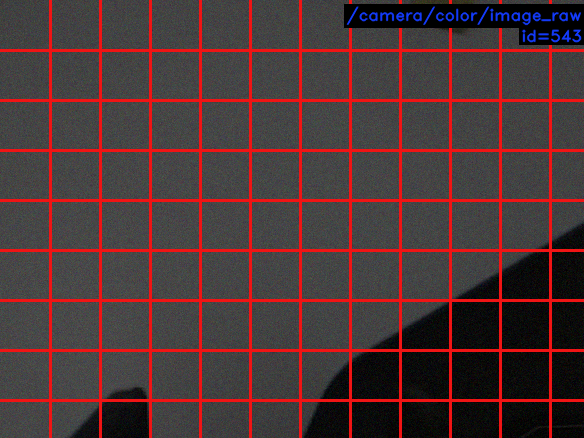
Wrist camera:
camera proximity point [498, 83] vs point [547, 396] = Point [498, 83].
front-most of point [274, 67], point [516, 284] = Point [274, 67].
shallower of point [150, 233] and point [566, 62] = Point [150, 233].
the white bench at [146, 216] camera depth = 34.1 cm.
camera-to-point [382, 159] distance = 36.0 cm.
